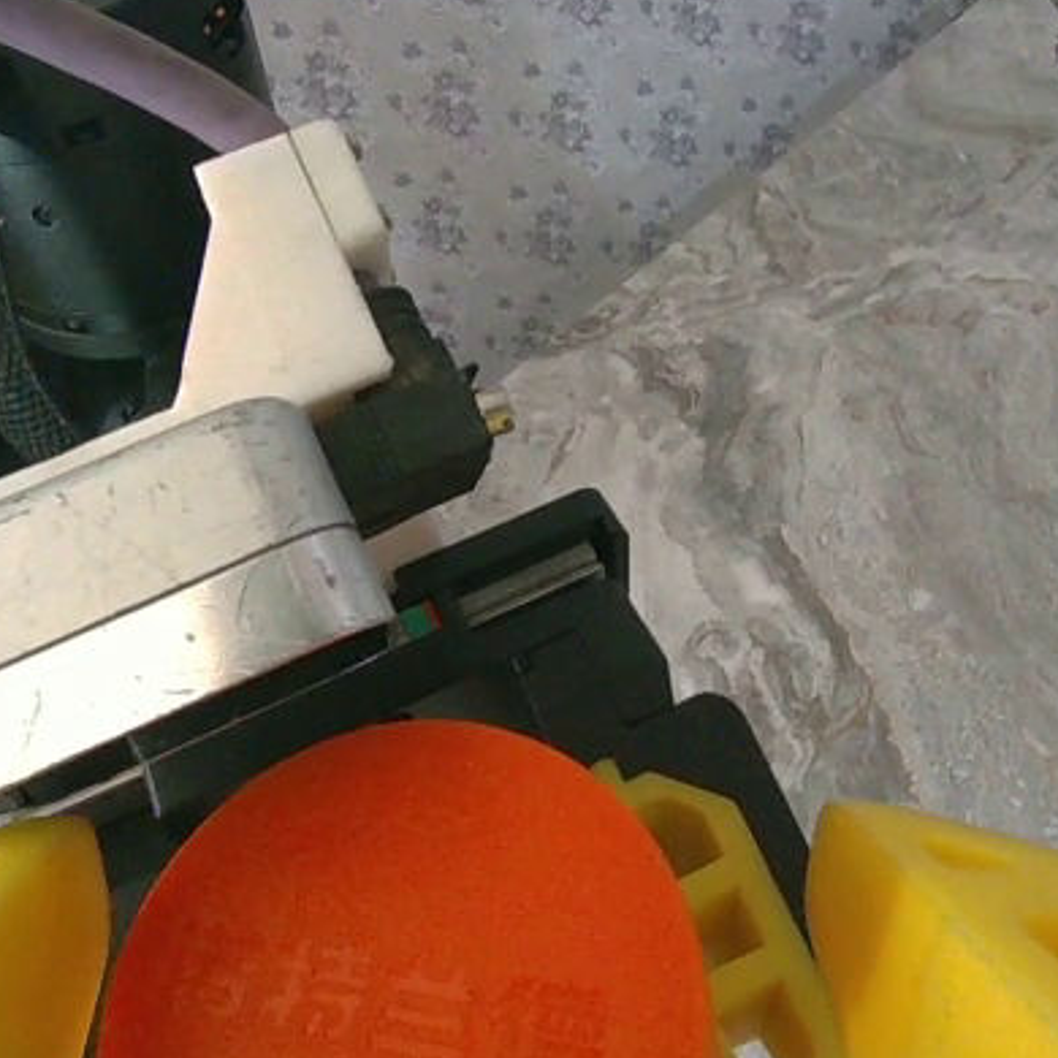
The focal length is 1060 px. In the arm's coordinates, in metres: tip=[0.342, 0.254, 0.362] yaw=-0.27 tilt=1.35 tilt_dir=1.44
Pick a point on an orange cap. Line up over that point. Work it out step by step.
Orange cap: pixel (427, 918)
Spot straight below the gripper: (457, 860)
Offset right in the image ~ 0.001 m
Offset up in the image ~ -0.008 m
Image right, in the arm's axes = (cos(yaw), sin(yaw)) = (cos(-0.27), sin(-0.27)) = (0.964, -0.267)
Image up, in the arm's axes = (-sin(yaw), cos(yaw)) = (0.267, 0.964)
Move = offset right * image right + offset up * image up = 0.001 * (0.964, -0.267) + (-0.008) * (0.267, 0.964) = (-0.001, -0.008) m
Target = tip + move = (0.342, 0.254) + (-0.001, -0.008) = (0.341, 0.246) m
Distance to move = sqrt((-0.001)**2 + (-0.008)**2) = 0.008 m
Lined up already (within 0.02 m)? 0.008 < 0.02, so yes
